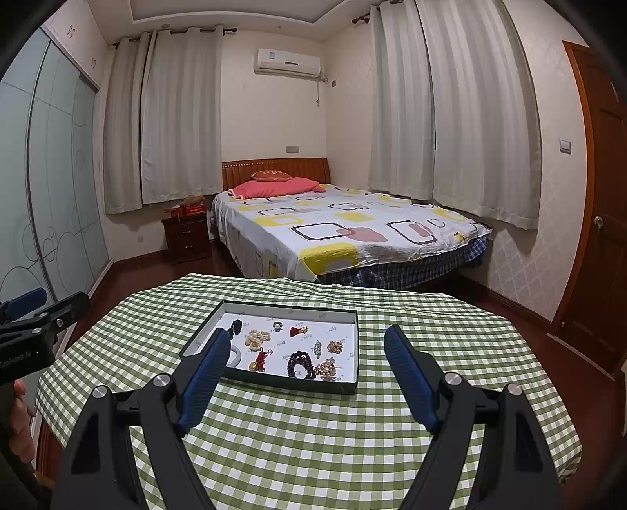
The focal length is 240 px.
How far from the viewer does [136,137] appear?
1720 millimetres

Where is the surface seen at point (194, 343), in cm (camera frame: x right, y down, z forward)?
(-23.2, 15.4, 44.9)

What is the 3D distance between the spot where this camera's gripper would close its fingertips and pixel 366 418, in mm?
282

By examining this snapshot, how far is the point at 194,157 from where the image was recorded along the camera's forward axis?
2.16 meters

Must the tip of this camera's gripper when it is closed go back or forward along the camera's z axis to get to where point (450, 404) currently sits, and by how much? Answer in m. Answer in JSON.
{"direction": "back", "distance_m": 0.066}

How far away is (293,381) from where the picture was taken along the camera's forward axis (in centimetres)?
35.8

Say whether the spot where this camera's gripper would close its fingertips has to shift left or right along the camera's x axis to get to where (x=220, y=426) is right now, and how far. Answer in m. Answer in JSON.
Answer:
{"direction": "left", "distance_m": 0.132}

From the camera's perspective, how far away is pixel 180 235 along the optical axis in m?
2.12

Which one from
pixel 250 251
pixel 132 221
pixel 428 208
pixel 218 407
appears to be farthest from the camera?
pixel 132 221

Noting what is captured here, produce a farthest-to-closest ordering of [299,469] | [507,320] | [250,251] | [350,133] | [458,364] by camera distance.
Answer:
1. [350,133]
2. [250,251]
3. [507,320]
4. [458,364]
5. [299,469]

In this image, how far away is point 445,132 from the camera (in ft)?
4.49

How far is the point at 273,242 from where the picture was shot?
3.089 feet

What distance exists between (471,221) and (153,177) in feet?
9.34

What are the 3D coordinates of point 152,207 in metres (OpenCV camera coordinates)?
(-1.666, -0.674, 2.177)

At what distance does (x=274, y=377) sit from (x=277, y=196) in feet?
6.79

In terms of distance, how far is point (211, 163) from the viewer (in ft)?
7.39

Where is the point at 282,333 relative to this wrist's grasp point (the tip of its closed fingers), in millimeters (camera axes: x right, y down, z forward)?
(-51, 103, 384)

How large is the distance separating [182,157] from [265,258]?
1910 mm

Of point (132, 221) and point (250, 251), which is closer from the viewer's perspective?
point (250, 251)

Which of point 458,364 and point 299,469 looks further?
point 458,364

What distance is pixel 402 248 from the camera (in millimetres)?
959

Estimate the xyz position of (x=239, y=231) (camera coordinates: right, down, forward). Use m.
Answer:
(-0.404, -0.231, 1.420)

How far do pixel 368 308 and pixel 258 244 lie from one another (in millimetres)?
673

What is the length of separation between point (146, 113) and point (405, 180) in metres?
2.62

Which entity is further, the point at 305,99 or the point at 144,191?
the point at 305,99

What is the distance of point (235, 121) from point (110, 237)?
6.399 feet

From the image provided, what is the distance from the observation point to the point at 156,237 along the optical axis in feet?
7.61
